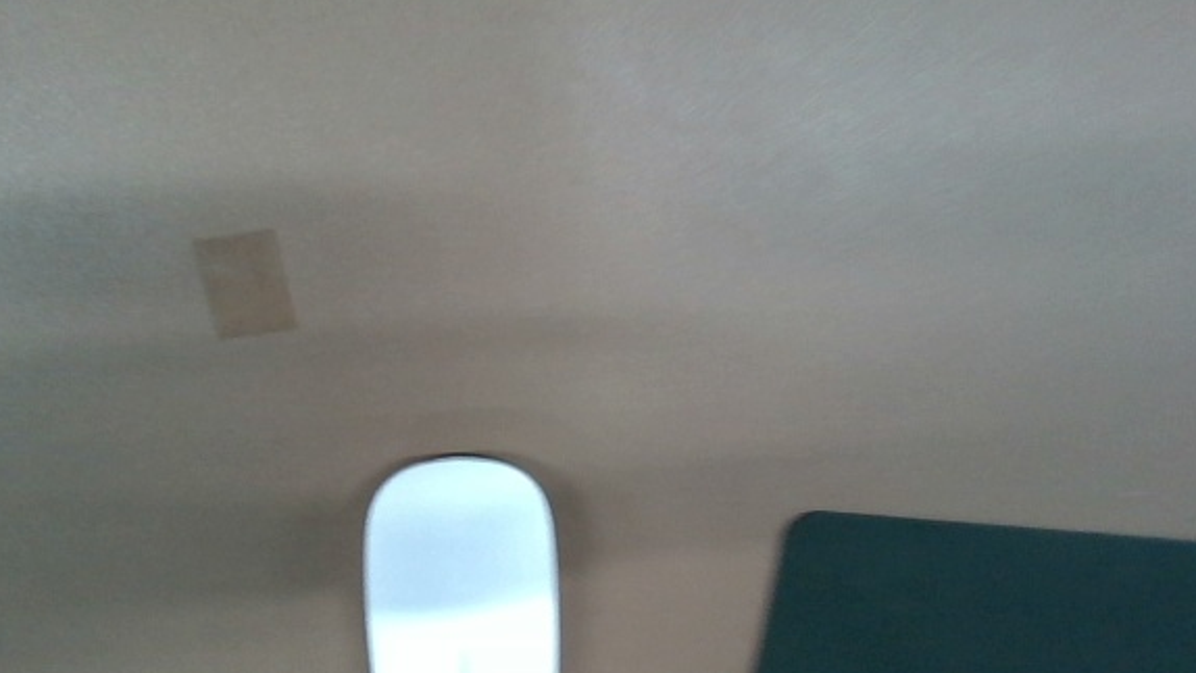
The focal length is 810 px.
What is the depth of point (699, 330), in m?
0.25
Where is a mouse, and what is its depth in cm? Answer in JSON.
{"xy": [461, 607], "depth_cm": 25.9}
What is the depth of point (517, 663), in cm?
26.6
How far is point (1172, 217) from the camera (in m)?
0.25
